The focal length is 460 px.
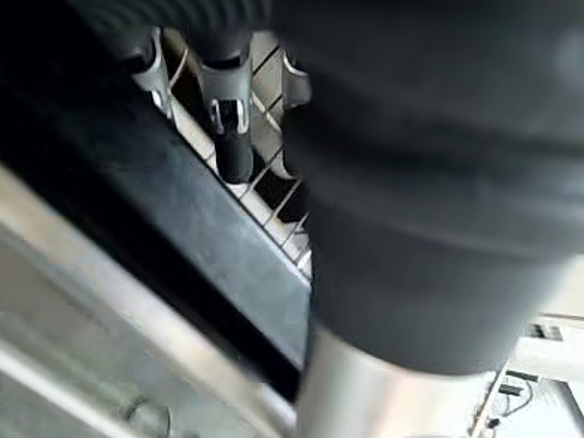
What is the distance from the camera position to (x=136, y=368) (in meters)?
0.698

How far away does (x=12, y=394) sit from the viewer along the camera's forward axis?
0.609 m

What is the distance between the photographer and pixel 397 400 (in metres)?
0.071

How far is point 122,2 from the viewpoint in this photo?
0.078m

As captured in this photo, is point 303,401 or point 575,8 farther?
point 303,401

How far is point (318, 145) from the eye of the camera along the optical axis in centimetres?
6.3

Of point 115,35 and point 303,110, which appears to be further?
point 115,35

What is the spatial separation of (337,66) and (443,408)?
0.054 m

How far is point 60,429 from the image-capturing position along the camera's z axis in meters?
0.636

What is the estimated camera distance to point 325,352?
74mm

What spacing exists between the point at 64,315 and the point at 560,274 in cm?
69.6

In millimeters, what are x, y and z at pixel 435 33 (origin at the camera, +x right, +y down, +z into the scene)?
(15, -20, 53)

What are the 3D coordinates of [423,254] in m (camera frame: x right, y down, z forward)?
(0.018, 0.005, 0.064)

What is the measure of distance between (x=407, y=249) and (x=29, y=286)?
0.679 m

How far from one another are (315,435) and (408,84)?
5.7 centimetres

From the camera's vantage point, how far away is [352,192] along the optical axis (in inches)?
2.43

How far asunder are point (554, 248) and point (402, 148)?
24mm

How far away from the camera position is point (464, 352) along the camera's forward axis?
0.230 feet

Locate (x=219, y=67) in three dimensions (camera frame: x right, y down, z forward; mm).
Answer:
(-22, -44, 143)
